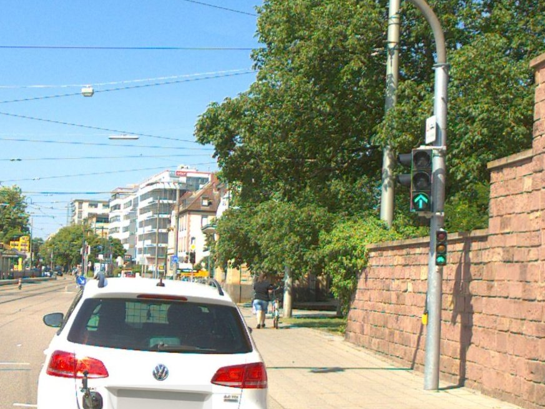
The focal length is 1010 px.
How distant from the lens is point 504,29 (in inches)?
959

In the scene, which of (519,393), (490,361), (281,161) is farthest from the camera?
(281,161)

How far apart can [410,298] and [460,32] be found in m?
9.78

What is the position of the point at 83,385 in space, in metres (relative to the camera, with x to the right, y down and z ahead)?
(-1.23, 1.13, 6.48)

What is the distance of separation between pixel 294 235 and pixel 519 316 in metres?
26.0

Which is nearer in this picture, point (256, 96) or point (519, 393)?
point (519, 393)

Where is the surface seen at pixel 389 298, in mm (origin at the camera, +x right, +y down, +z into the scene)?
(2172, 1683, 19219)

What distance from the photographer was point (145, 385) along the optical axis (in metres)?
6.55

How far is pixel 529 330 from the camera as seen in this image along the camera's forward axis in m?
12.3

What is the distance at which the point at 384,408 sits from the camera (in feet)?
38.9

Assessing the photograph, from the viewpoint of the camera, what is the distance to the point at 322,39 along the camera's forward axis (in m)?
23.1

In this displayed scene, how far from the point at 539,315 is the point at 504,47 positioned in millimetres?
13262

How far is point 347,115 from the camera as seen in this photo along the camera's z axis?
25.6 metres

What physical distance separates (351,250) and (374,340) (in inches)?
87.9

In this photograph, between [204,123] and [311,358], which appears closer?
[311,358]

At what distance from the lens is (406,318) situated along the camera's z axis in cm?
1798

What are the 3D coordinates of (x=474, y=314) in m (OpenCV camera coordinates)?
(2.82, 1.48, 14.47)

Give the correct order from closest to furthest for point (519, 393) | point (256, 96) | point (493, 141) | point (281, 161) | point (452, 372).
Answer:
point (519, 393) → point (452, 372) → point (493, 141) → point (256, 96) → point (281, 161)

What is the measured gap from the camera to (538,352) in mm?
12031

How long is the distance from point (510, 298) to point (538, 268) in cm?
104

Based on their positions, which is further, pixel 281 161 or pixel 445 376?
pixel 281 161

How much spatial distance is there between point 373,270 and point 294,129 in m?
6.00

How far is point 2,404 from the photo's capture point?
35.2 feet
